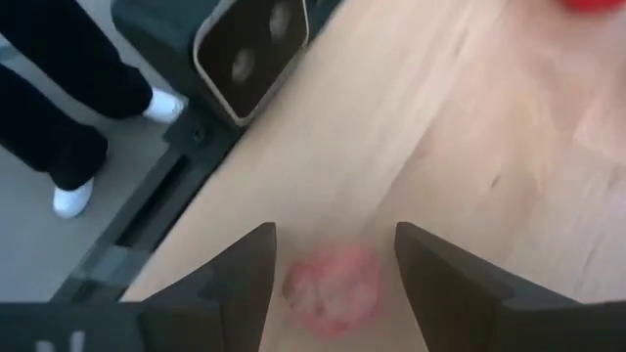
Query: Distance, please: fingertips to the pink ball at (333, 284). (in cm) No need to be exact. Don't use digits.
Result: Two centimetres.
